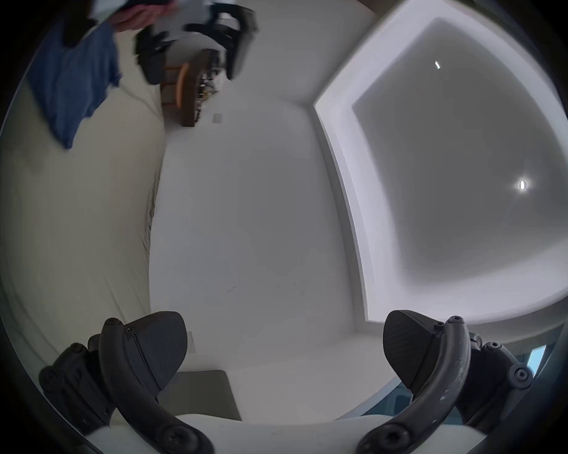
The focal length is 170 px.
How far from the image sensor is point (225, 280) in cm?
123.8

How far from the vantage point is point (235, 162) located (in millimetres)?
1557

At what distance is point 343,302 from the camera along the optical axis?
1645 mm

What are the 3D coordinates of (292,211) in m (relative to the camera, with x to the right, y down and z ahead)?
(0.080, -0.150, 1.678)

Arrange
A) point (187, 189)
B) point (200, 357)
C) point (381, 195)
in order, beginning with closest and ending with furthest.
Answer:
point (200, 357)
point (187, 189)
point (381, 195)

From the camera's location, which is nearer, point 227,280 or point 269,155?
point 227,280

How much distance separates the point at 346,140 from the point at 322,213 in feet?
3.607

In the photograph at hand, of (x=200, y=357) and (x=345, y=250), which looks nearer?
(x=200, y=357)

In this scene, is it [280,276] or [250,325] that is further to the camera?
[280,276]

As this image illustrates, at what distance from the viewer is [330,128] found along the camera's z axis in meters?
2.169

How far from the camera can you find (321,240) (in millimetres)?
1734

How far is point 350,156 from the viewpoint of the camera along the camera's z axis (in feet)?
6.465

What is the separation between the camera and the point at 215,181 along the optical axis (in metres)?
1.419

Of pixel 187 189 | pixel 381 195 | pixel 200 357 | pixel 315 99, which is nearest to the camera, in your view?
pixel 200 357

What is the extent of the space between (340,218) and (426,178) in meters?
0.996

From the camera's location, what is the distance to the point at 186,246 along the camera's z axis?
1.179m

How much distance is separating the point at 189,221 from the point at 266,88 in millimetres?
2201

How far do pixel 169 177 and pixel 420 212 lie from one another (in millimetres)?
2211

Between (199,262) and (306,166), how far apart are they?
1.523 m

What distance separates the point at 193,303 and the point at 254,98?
2521mm

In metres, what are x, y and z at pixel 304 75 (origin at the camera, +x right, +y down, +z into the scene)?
(0.293, -2.214, 1.884)

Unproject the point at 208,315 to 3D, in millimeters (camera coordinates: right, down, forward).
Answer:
(-561, 654, 1104)

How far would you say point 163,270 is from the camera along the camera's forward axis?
1.051 m
